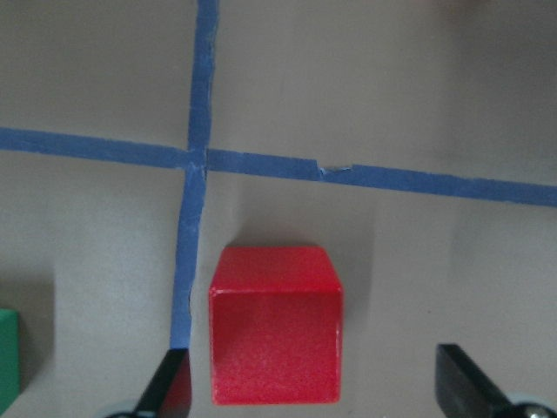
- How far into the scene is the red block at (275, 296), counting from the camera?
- 14.8 centimetres.
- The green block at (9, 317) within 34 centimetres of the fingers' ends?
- Yep.
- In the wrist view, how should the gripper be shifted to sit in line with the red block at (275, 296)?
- Left by 1.4 centimetres and up by 2.7 centimetres.
